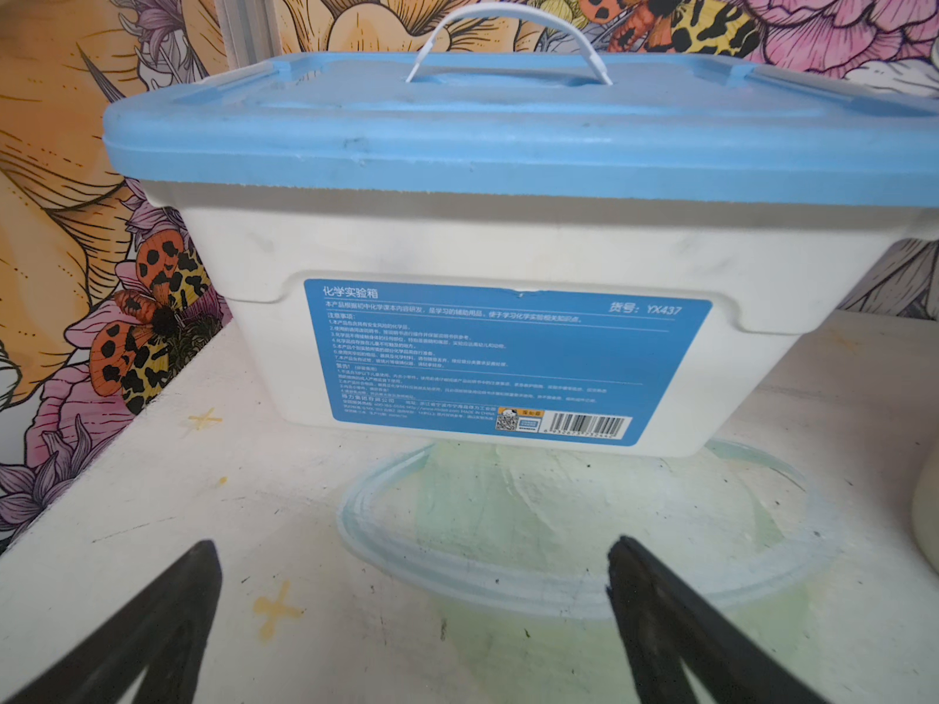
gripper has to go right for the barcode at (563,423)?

yes

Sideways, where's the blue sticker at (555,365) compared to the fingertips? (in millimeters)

right 66

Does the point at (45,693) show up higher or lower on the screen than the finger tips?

lower

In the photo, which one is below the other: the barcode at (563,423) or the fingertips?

the fingertips

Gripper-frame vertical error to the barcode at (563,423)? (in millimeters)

down 51

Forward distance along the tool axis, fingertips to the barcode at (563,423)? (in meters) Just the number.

0.116

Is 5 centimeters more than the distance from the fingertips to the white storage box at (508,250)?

no

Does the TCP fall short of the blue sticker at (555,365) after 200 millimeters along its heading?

no

